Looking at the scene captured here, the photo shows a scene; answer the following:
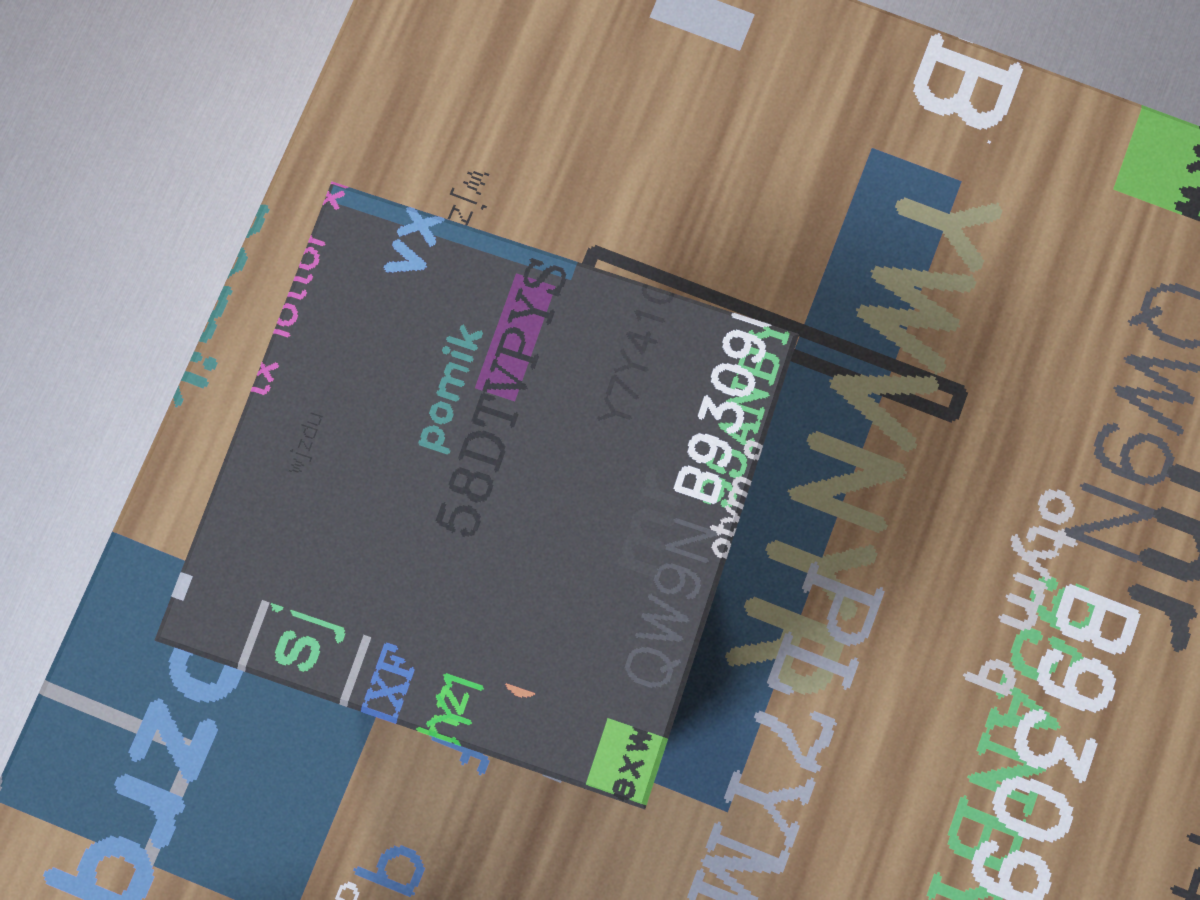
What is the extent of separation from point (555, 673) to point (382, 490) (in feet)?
0.12

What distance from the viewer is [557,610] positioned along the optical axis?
21.8 centimetres

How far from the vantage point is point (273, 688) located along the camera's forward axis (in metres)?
0.41

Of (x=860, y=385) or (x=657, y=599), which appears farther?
(x=860, y=385)

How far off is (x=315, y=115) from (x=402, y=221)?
0.22 meters

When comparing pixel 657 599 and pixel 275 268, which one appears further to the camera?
pixel 275 268

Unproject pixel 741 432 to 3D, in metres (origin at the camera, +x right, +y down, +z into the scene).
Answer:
(0.020, -0.002, 0.222)

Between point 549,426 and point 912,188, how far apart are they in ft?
0.79

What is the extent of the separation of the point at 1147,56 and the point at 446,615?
49.39 inches

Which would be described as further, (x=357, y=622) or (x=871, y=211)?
(x=871, y=211)

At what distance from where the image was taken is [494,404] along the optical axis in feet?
0.73

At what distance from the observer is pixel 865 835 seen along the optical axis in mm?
401

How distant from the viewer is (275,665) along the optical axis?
8.51 inches

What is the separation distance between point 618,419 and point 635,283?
20 mm

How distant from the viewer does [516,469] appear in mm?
221

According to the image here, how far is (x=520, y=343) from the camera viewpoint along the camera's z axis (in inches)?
8.84

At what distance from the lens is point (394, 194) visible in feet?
1.41

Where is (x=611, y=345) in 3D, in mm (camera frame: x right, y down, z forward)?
(2, -15, 225)

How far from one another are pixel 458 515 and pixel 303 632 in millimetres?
27

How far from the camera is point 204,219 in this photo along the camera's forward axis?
1290 millimetres

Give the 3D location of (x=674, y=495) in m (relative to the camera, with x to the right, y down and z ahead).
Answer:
(0.010, 0.006, 0.221)
